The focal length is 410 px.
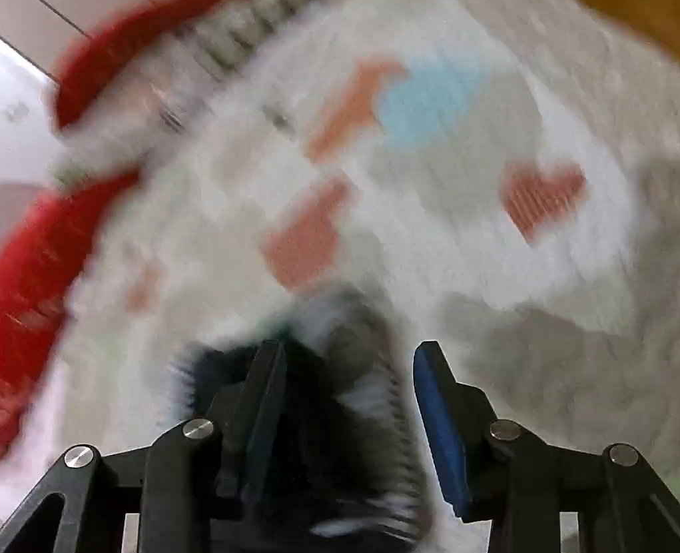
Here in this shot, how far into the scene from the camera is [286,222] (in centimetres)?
32.0

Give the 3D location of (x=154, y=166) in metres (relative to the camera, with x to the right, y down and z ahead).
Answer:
(-0.388, -0.222, 0.771)

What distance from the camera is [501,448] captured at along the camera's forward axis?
0.072 metres

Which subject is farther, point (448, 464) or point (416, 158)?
point (416, 158)

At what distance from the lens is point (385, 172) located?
10.36 inches

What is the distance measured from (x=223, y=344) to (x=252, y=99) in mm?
387

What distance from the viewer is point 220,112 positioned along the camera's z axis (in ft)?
2.057

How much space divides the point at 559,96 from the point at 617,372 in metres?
0.156

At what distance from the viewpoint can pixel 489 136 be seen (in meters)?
0.216

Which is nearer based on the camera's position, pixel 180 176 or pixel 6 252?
pixel 180 176

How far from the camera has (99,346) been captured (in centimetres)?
52.7

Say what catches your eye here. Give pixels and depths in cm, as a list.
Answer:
- pants (339,438): 16.6 cm

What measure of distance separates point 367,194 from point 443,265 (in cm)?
8.7

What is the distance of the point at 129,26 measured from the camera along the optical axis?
28.04 inches

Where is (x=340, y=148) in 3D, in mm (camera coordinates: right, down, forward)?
(0, -101, 314)

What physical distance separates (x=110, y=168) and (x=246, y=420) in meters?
0.857

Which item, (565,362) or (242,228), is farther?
(242,228)

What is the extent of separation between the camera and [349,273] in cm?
24.5
